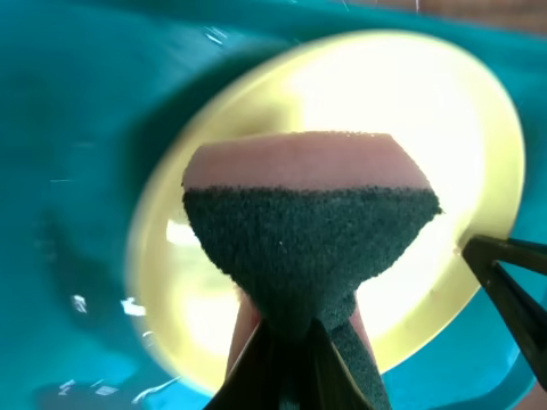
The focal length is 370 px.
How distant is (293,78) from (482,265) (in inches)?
5.73

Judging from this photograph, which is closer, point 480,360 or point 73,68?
point 73,68

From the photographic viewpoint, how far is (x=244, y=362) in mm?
69

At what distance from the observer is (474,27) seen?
0.18 metres

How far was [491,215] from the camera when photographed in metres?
0.20

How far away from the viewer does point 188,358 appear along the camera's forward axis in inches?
7.50

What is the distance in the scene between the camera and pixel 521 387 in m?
0.32

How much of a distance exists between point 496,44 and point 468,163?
2.54 inches

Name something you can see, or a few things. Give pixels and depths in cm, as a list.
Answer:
- sponge (304,228): 7.1 cm

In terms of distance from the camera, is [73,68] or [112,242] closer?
[73,68]

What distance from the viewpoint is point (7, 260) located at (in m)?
0.17

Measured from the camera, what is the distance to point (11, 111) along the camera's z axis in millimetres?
150

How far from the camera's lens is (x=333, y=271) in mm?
74

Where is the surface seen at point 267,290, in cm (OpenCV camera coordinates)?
(-0.1, 1.7, 7.5)

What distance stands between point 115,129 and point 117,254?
0.201 feet

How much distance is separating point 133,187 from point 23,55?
65mm

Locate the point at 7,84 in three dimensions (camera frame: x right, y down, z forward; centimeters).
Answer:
(-10.3, -4.7, 14.6)

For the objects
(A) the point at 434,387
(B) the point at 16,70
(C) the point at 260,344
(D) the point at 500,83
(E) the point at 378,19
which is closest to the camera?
(C) the point at 260,344
